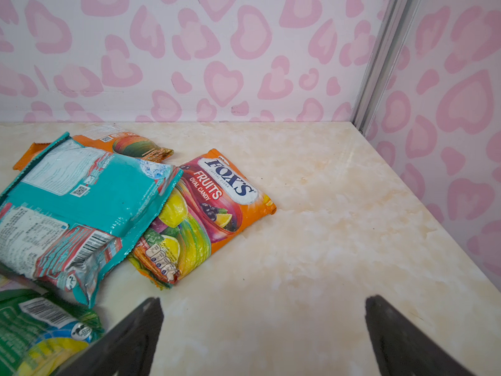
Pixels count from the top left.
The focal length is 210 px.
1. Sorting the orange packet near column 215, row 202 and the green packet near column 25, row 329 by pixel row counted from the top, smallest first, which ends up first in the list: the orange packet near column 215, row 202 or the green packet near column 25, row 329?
the orange packet
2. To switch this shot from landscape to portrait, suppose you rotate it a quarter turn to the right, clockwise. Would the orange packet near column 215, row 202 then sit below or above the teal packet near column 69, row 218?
below
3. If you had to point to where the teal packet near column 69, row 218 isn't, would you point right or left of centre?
right
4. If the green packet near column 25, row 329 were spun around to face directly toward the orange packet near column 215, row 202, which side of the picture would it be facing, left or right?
right
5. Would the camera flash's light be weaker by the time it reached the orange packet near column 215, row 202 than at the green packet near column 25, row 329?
yes
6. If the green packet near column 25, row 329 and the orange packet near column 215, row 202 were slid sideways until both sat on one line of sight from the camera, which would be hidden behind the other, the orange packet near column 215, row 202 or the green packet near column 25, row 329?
the orange packet
